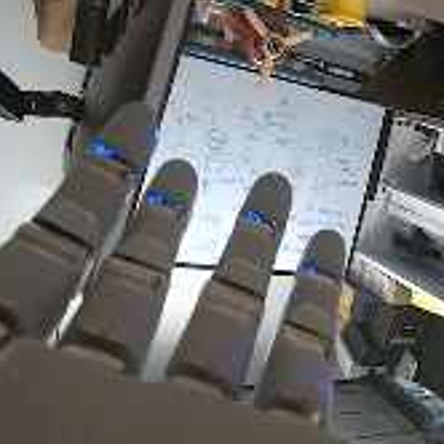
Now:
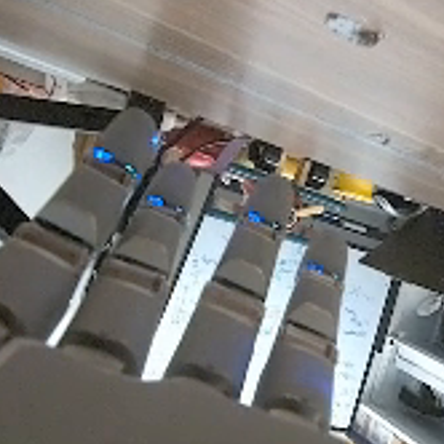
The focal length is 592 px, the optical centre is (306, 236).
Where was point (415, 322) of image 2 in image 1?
[407, 167]
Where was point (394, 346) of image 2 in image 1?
[387, 193]
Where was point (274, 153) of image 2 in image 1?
out of view
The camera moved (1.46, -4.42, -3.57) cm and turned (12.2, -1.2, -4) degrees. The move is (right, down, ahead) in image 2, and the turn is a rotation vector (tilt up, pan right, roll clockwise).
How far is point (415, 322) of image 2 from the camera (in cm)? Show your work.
Match in image 1: (407, 167)
Lens distortion: small, but non-square pixels can throw off triangulation
Depth ≈ 274.8 cm
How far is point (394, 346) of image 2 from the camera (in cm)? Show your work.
Match in image 1: (387, 193)
Lens distortion: small, but non-square pixels can throw off triangulation
Depth ≈ 274.4 cm
